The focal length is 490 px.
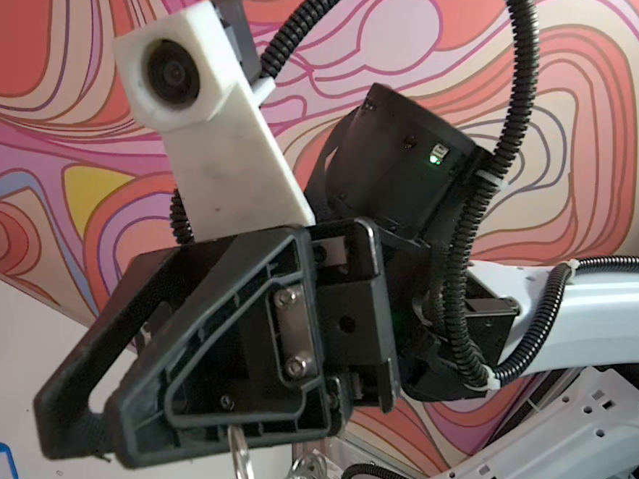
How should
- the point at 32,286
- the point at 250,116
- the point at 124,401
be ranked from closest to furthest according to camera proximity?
the point at 124,401 < the point at 250,116 < the point at 32,286

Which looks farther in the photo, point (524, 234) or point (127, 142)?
point (524, 234)

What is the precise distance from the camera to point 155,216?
2.098ft

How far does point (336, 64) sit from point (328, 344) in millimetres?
487

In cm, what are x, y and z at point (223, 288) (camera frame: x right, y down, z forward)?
(-2.7, 1.3, 13.5)

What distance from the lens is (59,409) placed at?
0.109 meters

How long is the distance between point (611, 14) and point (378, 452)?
0.616 meters

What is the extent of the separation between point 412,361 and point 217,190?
0.452 ft

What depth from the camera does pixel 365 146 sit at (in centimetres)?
23.1

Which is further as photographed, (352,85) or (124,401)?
(352,85)

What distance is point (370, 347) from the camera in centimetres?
16.8

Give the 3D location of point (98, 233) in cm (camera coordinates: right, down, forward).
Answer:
(-30.7, -0.8, 64.1)

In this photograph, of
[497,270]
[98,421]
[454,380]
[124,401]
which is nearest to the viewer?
[124,401]

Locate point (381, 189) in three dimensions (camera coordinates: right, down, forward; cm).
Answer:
(2.7, -2.1, 23.0)

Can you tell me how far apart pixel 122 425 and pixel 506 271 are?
0.286 meters

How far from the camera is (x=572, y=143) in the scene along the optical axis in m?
0.652

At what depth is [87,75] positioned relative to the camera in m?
0.585

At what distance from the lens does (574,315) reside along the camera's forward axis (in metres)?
0.322

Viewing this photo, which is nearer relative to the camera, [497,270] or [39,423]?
[39,423]

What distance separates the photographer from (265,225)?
0.620ft

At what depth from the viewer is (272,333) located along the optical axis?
151mm

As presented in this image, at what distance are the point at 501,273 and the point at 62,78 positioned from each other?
1.802 ft

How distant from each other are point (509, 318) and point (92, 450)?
23.5 cm
